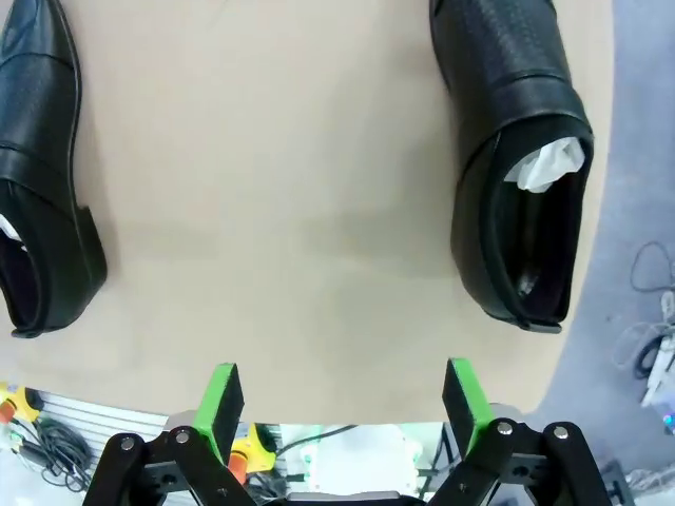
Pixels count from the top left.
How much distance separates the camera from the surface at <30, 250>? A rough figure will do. It's about 8 inches away.
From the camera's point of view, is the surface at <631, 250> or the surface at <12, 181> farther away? The surface at <631, 250> is further away.
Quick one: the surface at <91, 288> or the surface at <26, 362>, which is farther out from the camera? The surface at <26, 362>, it's more distant.
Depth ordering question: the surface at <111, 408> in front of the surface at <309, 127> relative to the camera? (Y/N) N.
